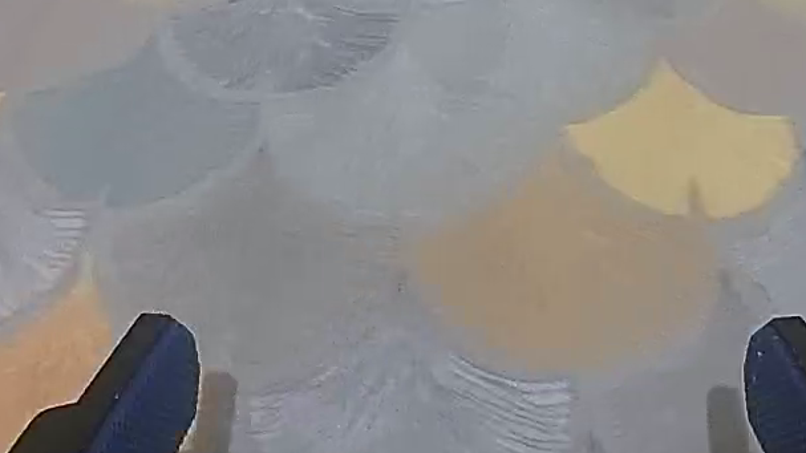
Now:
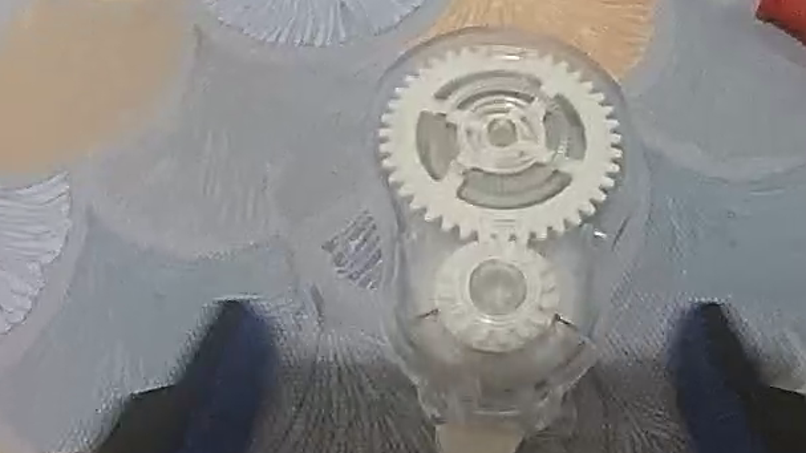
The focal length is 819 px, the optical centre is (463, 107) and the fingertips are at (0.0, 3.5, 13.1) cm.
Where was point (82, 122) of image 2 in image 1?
[594, 331]
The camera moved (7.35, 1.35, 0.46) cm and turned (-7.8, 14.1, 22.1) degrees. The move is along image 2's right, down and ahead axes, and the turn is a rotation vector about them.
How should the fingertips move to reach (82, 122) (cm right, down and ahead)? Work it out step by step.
Same point in image 1: (594, 331)
Lens distortion: too large to triangulate
Depth ≈ 14.9 cm
Right of the camera ≈ -7.5 cm
Down from the camera ≈ 0.3 cm
Offset = (right, down, depth) − fingertips = (-7.5, 0.3, 14.9) − (0.0, 3.5, 13.1) = (-7.5, -3.2, 1.8) cm
Between the fingers? no
